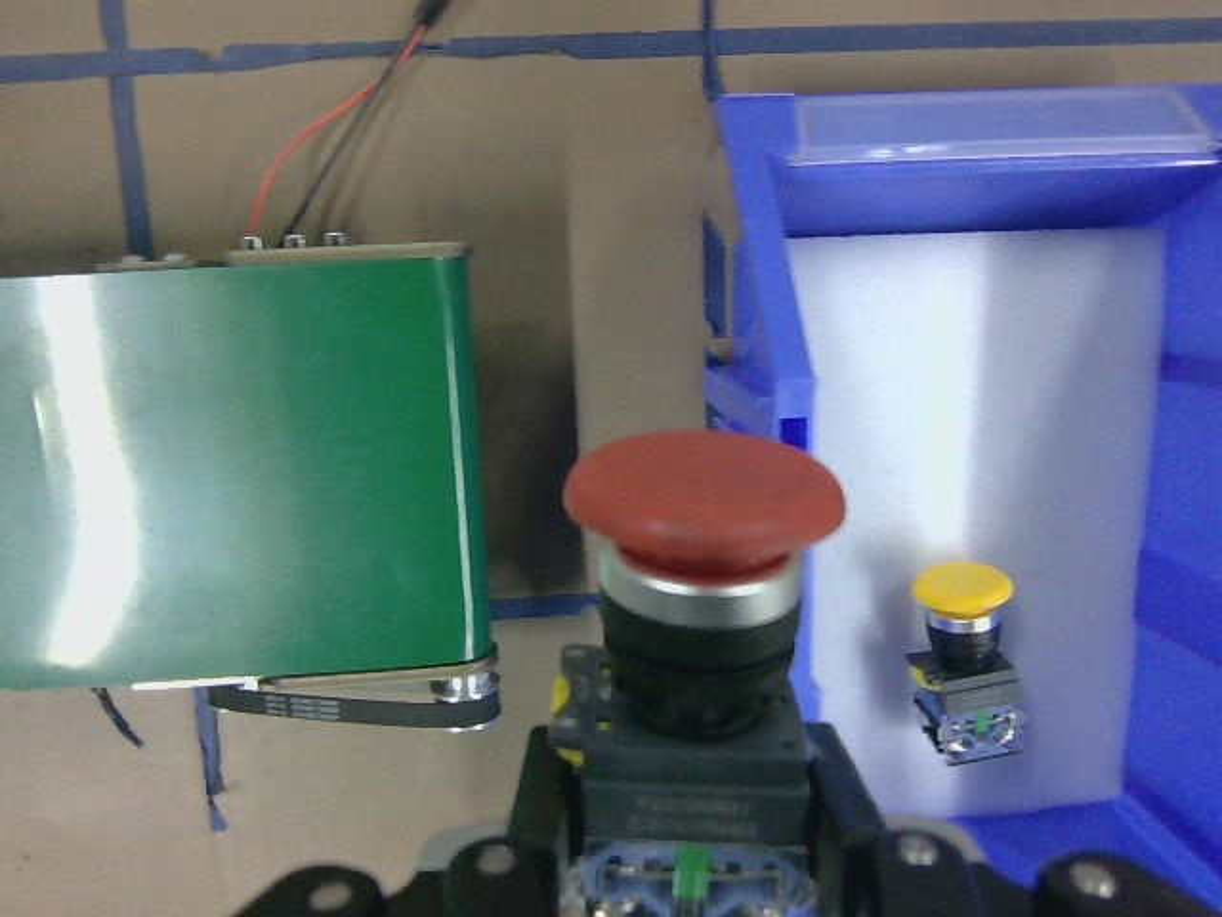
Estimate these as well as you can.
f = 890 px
A rope from the camera is just long enough to reach the yellow button near 961,591. Would it reach the red button near 697,505 too?
yes
A robot ignoring depth compares the image sizes of the yellow button near 961,591 and the red button near 697,505. Would it underestimate or overestimate the true size of the yellow button near 961,591 relative to the red button near 697,505?
underestimate
Is the yellow button near 961,591's pixel x-coordinate less than half the image width?
no
A point one quarter of the way from the yellow button near 961,591 toward the red button near 697,505 lies on which side of the yellow button near 961,591, left or right?
left
